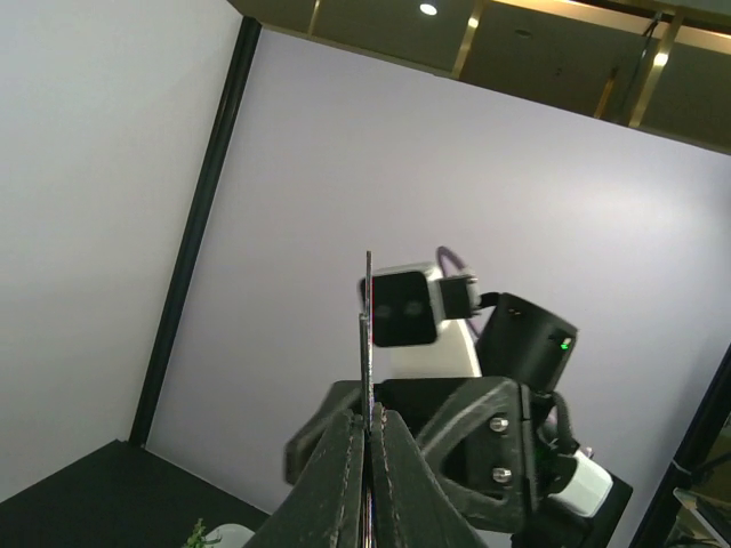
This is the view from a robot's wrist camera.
<question>Q: distance between the surface at (112, 315) and the surface at (414, 57) (cm)? Roughly is fine.</question>
<answer>About 255 cm.</answer>
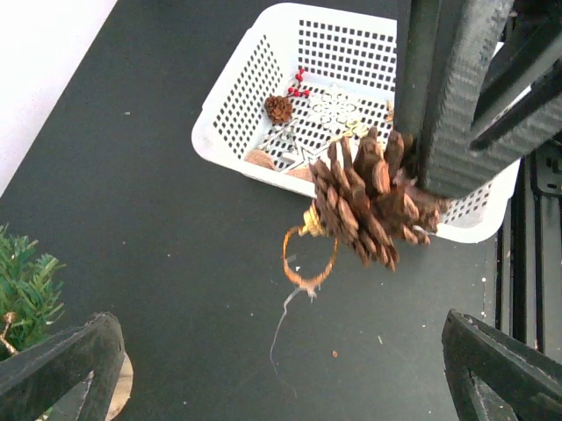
<question>Q: distance between the surface at (475, 181) and the surface at (465, 230) (cm)? Roughly is fine.</question>
<answer>About 26 cm.</answer>
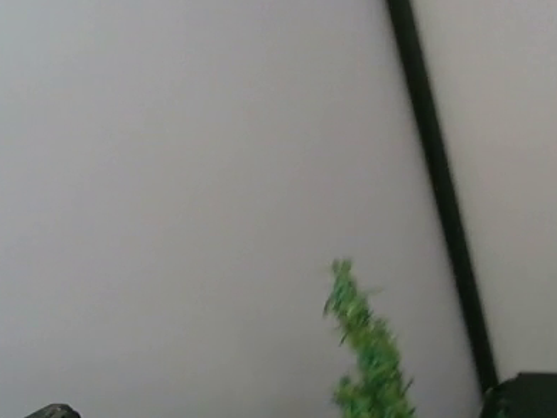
<question>Q: distance between the surface at (534, 256) and the surface at (441, 270) (cm)? Roughly is fine.</question>
<answer>About 14 cm.</answer>
